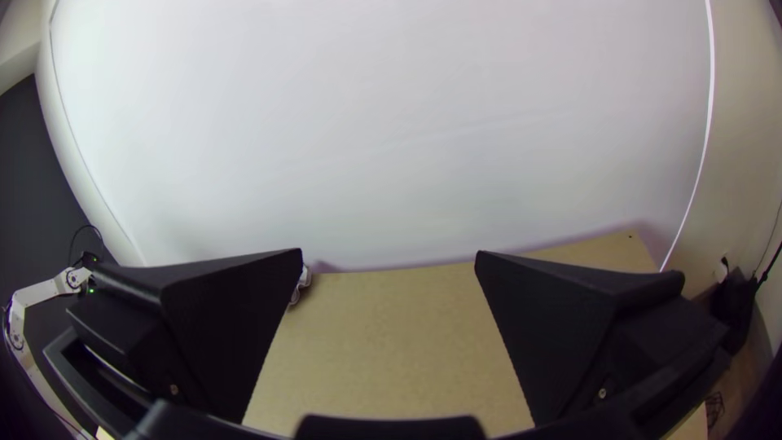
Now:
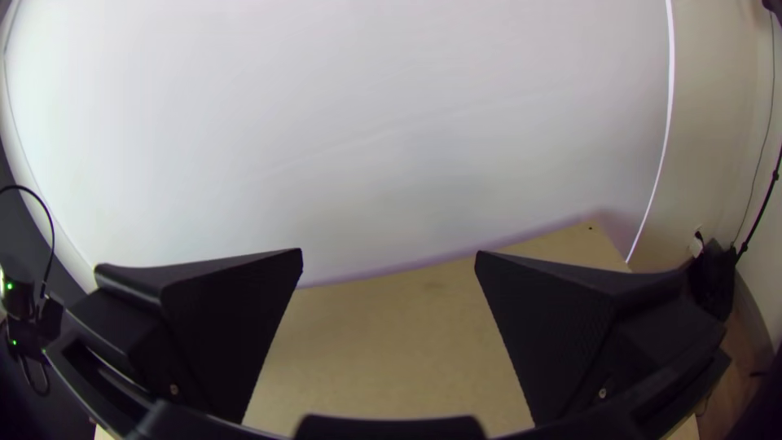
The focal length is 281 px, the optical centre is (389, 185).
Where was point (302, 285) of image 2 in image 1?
[359, 269]
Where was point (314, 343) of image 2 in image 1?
[370, 323]
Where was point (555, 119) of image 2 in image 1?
[609, 132]
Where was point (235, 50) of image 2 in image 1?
[328, 38]
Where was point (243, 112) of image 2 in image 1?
[330, 98]
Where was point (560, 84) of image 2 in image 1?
[615, 101]
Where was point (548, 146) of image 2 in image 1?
[600, 156]
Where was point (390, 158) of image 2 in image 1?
[464, 154]
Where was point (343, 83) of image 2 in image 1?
[430, 81]
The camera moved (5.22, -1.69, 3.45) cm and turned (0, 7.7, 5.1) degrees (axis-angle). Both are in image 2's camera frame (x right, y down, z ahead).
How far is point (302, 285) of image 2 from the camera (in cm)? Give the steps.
Same point in image 1: (359, 269)
Lens distortion: too large to triangulate
Depth ≈ 51.5 cm
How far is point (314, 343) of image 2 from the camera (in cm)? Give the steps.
Same point in image 1: (370, 323)
Lens distortion: too large to triangulate
Depth ≈ 38.0 cm
